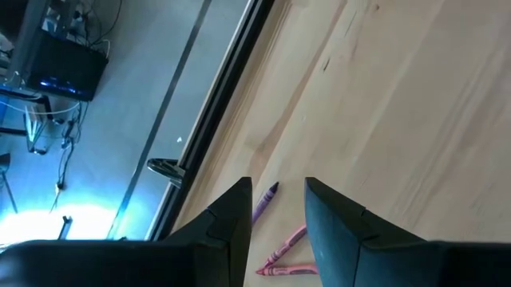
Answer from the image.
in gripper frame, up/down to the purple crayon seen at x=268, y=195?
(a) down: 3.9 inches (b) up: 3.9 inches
a
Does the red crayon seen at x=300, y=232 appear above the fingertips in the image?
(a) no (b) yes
a
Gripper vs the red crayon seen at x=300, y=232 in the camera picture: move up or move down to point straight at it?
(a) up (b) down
b
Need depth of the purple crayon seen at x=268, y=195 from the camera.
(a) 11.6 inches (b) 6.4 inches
a
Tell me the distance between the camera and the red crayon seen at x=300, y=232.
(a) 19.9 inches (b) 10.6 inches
b
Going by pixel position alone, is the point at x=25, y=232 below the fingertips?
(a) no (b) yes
b
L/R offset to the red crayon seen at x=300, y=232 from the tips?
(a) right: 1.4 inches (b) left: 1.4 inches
a
